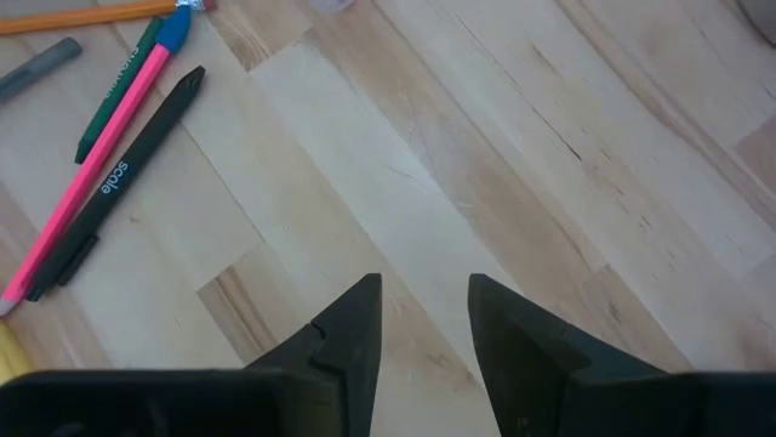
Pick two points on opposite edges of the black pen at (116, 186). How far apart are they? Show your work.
Real size ≈ 14.5 cm
Endpoints: (35, 300), (201, 67)
Apparent size = √((201 − 35)² + (300 − 67)²) = 286 px
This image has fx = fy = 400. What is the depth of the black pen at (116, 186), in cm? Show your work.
Depth = focal length × real size ÷ apparent size = 400 × 14.5 ÷ 286 = 20.3 cm
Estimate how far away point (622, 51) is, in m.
0.210
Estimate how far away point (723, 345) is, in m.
0.192
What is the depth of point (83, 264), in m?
0.202
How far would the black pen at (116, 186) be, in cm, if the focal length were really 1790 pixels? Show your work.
Depth = focal length × real size ÷ apparent size = 1790 × 14.5 ÷ 286 = 90.8 cm
